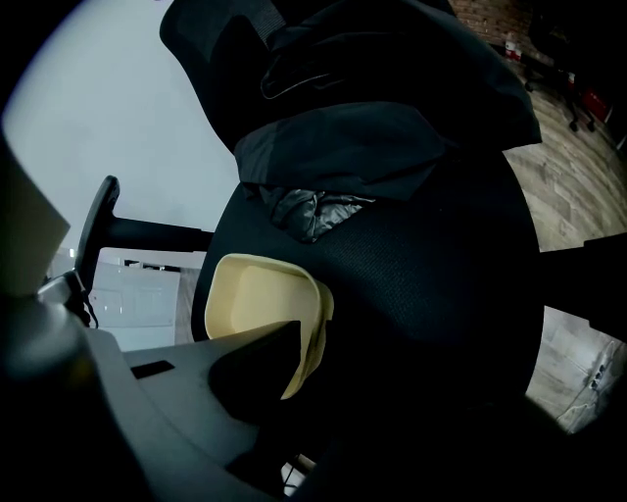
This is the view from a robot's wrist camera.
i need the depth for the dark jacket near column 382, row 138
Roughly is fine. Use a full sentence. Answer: Measured from the camera, the dark jacket near column 382, row 138 is 12 cm away.
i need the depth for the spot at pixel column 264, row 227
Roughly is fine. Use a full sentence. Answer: Measured from the camera, the spot at pixel column 264, row 227 is 25 cm away.
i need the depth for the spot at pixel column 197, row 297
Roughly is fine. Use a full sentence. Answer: Measured from the camera, the spot at pixel column 197, row 297 is 28 cm away.
